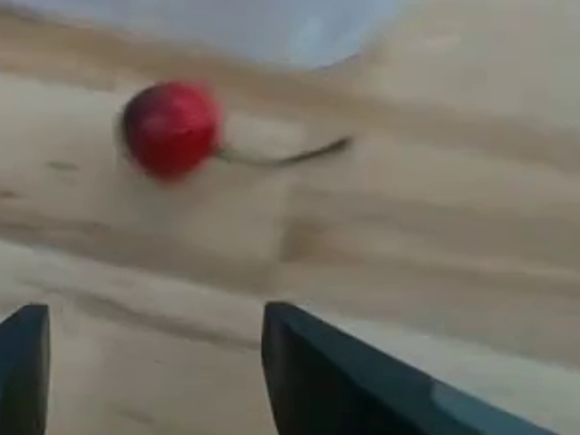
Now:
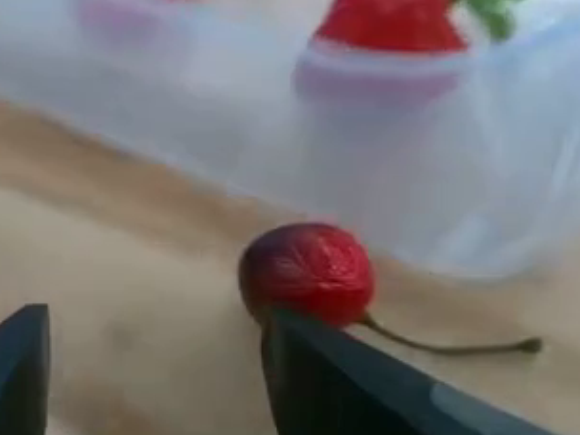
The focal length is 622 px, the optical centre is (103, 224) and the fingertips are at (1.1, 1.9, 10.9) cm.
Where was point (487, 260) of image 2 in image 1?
[330, 48]
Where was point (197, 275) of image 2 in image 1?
[104, 103]
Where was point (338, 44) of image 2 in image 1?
out of view
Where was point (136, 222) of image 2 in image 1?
[48, 71]
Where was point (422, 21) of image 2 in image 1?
out of view
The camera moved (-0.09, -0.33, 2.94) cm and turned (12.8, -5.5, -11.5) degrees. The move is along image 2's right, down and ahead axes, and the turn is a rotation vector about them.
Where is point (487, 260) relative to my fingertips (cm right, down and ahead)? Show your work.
Match in image 1: (330, 48)
Lens distortion: small
With the camera's turn undone = (330, 48) rotated by (-12.8, 5.5, 11.5) degrees = (410, 241)
Parallax in x = 410 - 487 = -77 px
Pixels from centre = 410 - 103 = 307 px
Depth = (focal length · move right - pixels from centre · move ahead) / parallax = (622 · (-0.09) - 307 · 2.94) / (-77) = (-55.98 - 902.58) / (-77) = -958.56 / (-77) = 12.4 cm
Right of the camera = (x - centre x) · depth / focal length = (487 - 103) · 12.4 / 622 = 7.7 cm
Down from the camera = (y - centre y) · depth / focal length = (260 - 224) · 12.4 / 622 = 0.7 cm
Offset = (right, down, depth) - fingertips = (7.7, 0.7, 12.4) - (1.1, 1.9, 10.9) = (6.6, -1.2, 1.5) cm
Would closing now pinch that exact spot? no
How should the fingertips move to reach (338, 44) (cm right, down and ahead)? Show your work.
Match in image 1: out of view, so can't triangulate
Depth by eye ≈ 14.2 cm
Right of the camera = (x - centre x) · depth / focal length = (338 - 103) · 14.2 / 622 = 5.4 cm
Down from the camera = (y - centre y) · depth / focal length = (44 - 224) · 14.2 / 622 = -4.1 cm
Offset = (right, down, depth) - fingertips = (5.4, -4.1, 14.2) - (1.1, 1.9, 10.9) = (4.3, -6.0, 3.3) cm
Would closing now pinch that exact spot? no
